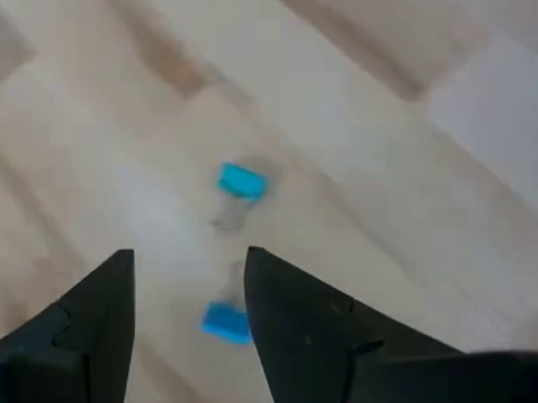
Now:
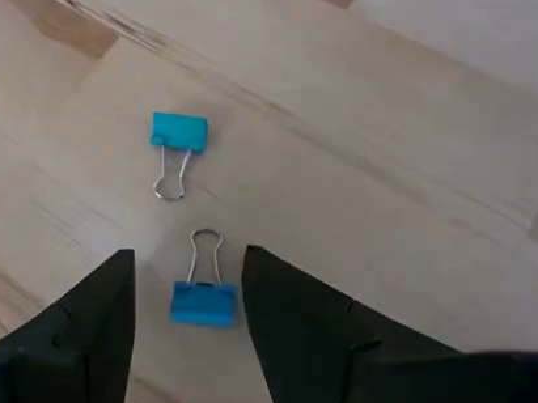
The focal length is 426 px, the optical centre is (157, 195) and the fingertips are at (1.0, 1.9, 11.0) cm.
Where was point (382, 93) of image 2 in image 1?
[419, 187]
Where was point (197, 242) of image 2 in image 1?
[235, 274]
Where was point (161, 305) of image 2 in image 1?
[195, 317]
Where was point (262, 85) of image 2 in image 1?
[320, 157]
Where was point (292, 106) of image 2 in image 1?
[338, 180]
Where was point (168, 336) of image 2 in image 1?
[199, 343]
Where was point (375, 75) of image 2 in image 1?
[417, 169]
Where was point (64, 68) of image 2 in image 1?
[158, 101]
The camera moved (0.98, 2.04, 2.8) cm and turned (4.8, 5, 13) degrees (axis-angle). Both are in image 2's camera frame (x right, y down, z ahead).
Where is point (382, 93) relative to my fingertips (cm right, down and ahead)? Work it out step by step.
Match in image 1: (419, 187)
Lens distortion: small
Corrected for the turn = (419, 187) rotated by (-4.8, -5, -13) degrees = (366, 170)
Parallax in y = 170 - 93 = 77 px
Pixels from centre = 170 - 195 = -25 px
Depth = (focal length · move down - pixels from centre · move ahead) / parallax = (426 · 2.04 - (-25) · 2.8) / 77 = (869.04 - (-70)) / 77 = 939.04 / 77 = 12.2 cm
Right of the camera = (x - centre x) · depth / focal length = (382 - 157) · 12.2 / 426 = 6.4 cm
Down from the camera = (y - centre y) · depth / focal length = (93 - 195) · 12.2 / 426 = -2.9 cm
From the fingertips = (right, down, depth) - fingertips = (6.4, -2.9, 12.2) - (1.0, 1.9, 11.0) = (5.4, -4.8, 1.2) cm
Is that point where the fingertips would close? no
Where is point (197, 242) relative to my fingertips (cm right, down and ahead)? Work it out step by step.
Match in image 1: (235, 274)
Lens distortion: small
Corrected for the turn = (235, 274) rotated by (-4.8, -5, -13) degrees = (218, 294)
Parallax in y = 294 - 242 = 52 px
Pixels from centre = 294 - 195 = 99 px
Depth = (focal length · move down - pixels from centre · move ahead) / parallax = (426 · 2.04 - 99 · 2.8) / 52 = (869.04 - 277.2) / 52 = 591.84 / 52 = 11.4 cm
Right of the camera = (x - centre x) · depth / focal length = (197 - 157) · 11.4 / 426 = 1.1 cm
Down from the camera = (y - centre y) · depth / focal length = (242 - 195) · 11.4 / 426 = 1.3 cm
From the fingertips = (right, down, depth) - fingertips = (1.1, 1.3, 11.4) - (1.0, 1.9, 11.0) = (0.1, -0.6, 0.4) cm
Is that point where the fingertips would close? maybe
